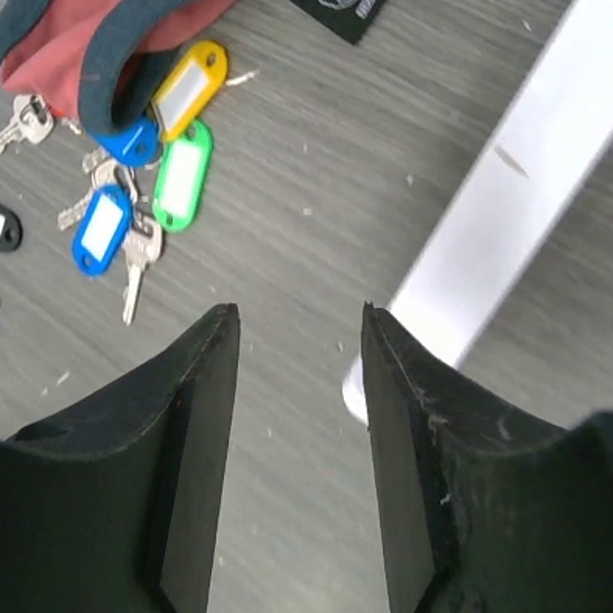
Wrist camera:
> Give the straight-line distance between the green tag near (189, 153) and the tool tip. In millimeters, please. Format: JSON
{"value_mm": 129}
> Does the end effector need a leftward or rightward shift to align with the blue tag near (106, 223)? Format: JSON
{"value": "left"}
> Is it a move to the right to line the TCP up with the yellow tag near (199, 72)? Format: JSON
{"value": false}
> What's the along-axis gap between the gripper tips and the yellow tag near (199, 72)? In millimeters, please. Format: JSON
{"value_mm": 129}
